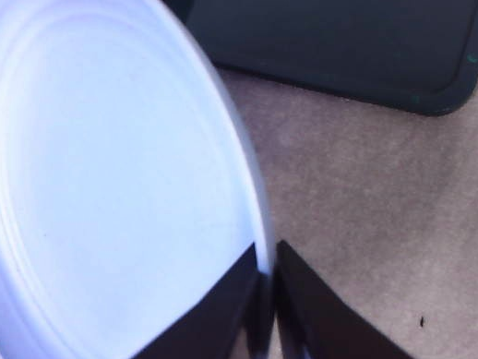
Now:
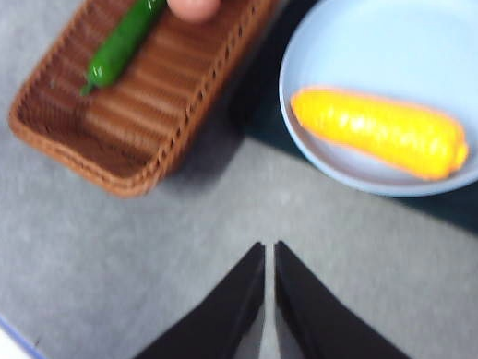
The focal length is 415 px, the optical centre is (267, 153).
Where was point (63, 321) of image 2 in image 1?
out of view
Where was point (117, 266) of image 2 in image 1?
hidden
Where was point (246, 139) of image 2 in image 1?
hidden
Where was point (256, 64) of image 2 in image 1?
out of view
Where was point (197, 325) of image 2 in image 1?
on the gripper
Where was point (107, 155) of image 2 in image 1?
out of view
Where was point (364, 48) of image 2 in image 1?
out of view
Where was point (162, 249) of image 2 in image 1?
hidden
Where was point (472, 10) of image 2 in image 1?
out of view
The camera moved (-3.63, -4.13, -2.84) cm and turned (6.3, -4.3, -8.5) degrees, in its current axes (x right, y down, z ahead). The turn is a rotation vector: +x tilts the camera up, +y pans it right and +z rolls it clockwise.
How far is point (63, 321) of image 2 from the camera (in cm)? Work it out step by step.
Same point in image 1: out of view, so can't triangulate
Depth ~ 36.9 cm
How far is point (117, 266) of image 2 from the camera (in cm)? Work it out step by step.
Same point in image 1: hidden, so can't triangulate
Depth ~ 37.4 cm
